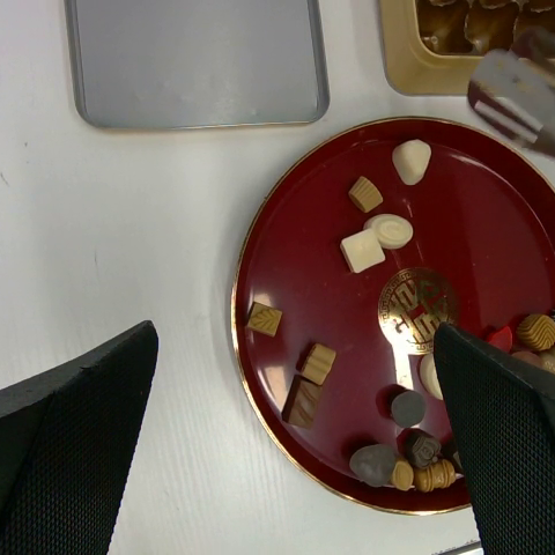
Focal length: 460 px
Q1. Which is in closer range of the fingertips, the red plate @ x=497, y=243 or the chocolate @ x=408, y=405?
A1. the chocolate

Q2. From fingertips to the gold tin @ x=417, y=69, what's the distance? Say it as you would aloud.
A2. twenty-eight centimetres

